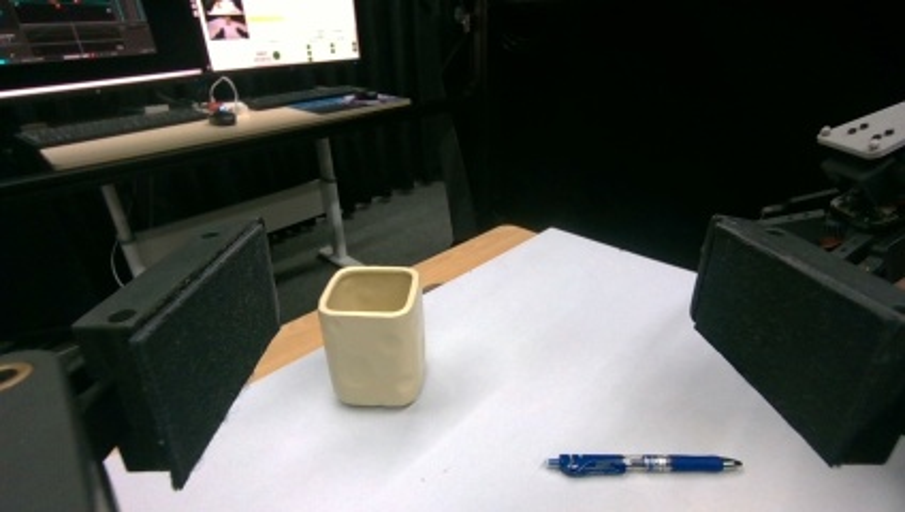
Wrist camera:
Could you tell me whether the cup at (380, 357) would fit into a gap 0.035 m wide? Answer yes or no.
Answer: no
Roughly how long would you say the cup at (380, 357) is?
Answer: 0.125 m
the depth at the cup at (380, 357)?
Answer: 0.392 m
